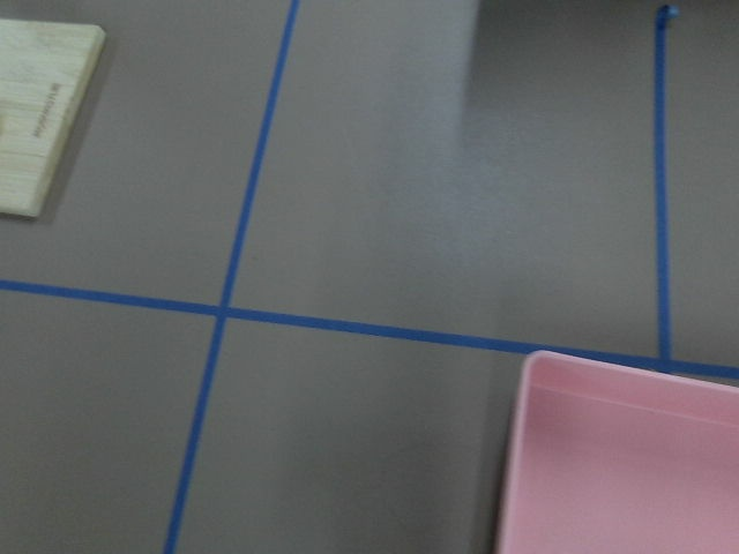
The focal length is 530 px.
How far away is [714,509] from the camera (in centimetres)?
42.3

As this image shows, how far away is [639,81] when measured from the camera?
546mm

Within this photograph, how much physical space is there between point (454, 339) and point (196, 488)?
265 millimetres

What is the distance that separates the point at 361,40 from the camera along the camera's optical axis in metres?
0.598

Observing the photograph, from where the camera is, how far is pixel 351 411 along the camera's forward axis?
47.9 centimetres

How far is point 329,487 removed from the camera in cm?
46.1

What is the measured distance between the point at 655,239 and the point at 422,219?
0.711ft

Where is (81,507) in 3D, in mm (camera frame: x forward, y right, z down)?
(478, -260, 209)

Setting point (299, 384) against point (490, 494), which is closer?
point (490, 494)

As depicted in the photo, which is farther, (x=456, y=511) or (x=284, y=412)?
(x=284, y=412)

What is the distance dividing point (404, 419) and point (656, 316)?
242mm

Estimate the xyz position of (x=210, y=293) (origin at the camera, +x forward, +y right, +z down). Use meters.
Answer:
(0.526, -0.158, 0.018)

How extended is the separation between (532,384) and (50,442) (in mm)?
447

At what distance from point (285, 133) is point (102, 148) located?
0.680 ft

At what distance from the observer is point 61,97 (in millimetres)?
599

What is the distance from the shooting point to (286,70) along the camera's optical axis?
23.50 inches

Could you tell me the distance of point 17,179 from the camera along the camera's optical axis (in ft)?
1.876

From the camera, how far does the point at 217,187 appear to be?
1.842 feet

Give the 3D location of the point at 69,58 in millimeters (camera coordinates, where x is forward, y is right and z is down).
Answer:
(615, -348, -251)

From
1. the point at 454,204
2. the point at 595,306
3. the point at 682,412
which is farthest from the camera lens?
the point at 454,204

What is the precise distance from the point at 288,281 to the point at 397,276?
0.107m

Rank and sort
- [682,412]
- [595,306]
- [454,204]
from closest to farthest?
[682,412] < [595,306] < [454,204]

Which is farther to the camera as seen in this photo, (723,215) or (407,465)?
(723,215)
